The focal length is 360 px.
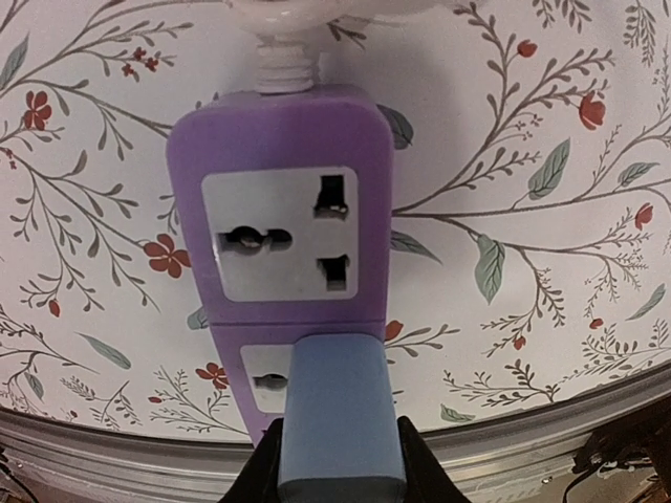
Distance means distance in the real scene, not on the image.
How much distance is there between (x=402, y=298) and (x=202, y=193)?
0.080m

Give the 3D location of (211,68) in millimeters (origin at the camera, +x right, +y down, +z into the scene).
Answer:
(-35, -50, 87)

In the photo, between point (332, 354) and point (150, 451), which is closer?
point (332, 354)

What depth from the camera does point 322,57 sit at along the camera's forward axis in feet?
0.285

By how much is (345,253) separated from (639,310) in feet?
0.541

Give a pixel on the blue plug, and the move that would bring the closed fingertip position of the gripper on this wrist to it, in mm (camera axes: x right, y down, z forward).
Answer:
[341, 414], offset (0, -15, -17)

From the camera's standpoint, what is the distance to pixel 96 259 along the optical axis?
11.7cm

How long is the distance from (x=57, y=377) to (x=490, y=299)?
23.4cm

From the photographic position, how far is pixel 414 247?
0.382 feet

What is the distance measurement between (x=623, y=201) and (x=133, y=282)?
0.631 ft

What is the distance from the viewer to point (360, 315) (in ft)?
0.308

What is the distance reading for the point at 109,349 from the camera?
5.59 inches

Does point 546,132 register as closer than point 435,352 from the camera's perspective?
Yes

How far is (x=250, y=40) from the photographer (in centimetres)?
8.4

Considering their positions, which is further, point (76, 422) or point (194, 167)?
point (76, 422)

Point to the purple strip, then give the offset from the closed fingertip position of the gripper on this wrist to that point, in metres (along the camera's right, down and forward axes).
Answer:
[277, 148], offset (-0.013, -0.073, -0.024)

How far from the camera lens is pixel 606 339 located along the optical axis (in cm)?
14.5

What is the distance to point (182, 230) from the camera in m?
0.078

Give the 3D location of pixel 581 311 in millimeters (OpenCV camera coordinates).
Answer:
(110, 28, 134)
